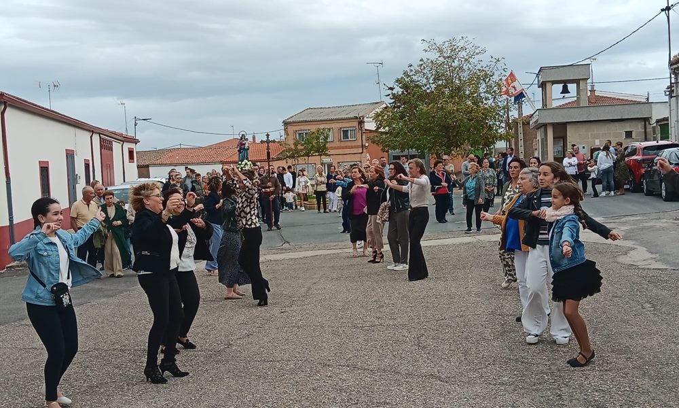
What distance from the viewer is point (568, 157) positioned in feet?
80.1

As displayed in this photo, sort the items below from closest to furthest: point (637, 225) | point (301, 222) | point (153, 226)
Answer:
point (153, 226), point (637, 225), point (301, 222)

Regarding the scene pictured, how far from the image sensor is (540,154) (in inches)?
1672

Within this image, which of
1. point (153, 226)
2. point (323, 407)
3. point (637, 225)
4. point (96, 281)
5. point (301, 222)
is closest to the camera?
point (323, 407)

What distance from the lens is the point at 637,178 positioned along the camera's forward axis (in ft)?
75.9

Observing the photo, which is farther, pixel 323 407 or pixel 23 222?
pixel 23 222

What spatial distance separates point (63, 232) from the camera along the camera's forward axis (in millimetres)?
6023

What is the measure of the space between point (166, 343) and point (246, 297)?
4.08 meters

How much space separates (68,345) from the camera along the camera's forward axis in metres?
5.79

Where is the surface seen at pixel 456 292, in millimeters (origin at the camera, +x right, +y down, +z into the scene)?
(1599, 1210, 9758)

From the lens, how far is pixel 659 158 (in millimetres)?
7863

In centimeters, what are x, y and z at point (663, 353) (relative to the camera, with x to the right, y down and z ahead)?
(283, 131, 624)

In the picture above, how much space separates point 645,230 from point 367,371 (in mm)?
10818

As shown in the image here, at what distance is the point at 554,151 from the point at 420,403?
38.1 m

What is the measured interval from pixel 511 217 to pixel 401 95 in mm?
34489

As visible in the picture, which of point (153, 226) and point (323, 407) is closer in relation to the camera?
point (323, 407)

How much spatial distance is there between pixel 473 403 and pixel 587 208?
1618 centimetres

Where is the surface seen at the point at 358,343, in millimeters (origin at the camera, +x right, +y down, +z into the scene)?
(188, 1396, 7184)

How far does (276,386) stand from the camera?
19.1 feet

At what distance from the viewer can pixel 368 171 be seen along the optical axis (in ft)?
49.6

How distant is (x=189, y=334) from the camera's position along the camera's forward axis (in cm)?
805

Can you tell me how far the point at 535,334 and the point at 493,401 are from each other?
6.15ft

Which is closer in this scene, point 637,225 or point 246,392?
point 246,392
